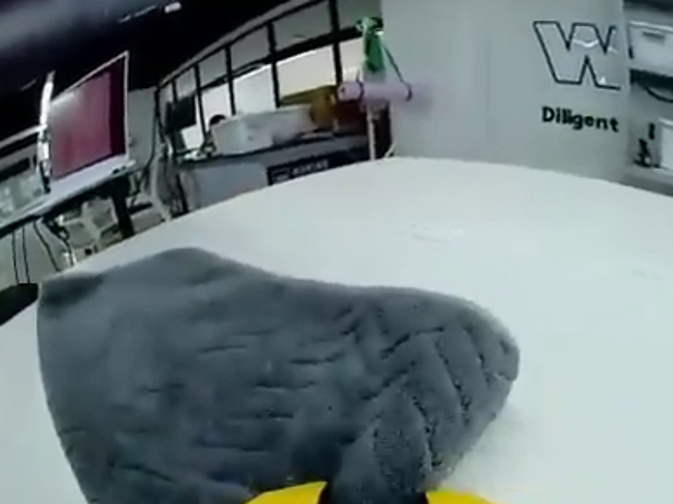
In terms of distance to the camera, between the surface at (374, 450) and the surface at (630, 252) the larger belongs to the surface at (630, 252).
The surface at (451, 374) is at a depth of 0.12 m.
The camera sees the surface at (301, 103) at a depth of 2.80 m.
As for the surface at (110, 87) and the surface at (413, 75), the farther away is the surface at (413, 75).
